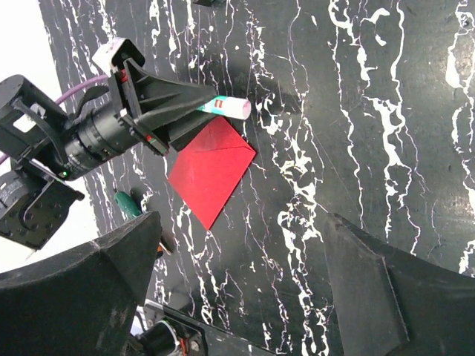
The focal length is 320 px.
Prompt: Which way should the end effector shift to line up with the dark red paper envelope, left or right?
Response: left

Prompt: Must the jaws be moved left so they line up with the glue stick?
Response: Yep

Prompt: Give the along-axis distance from the fingertip plane to the dark red paper envelope. (Unit: centimetres)
Response: 22.1

Prompt: How far in front of the tool tip does the glue stick sit along the approach axis, ignoring sideways offset? (Unit: centimetres)
Response: 18.4

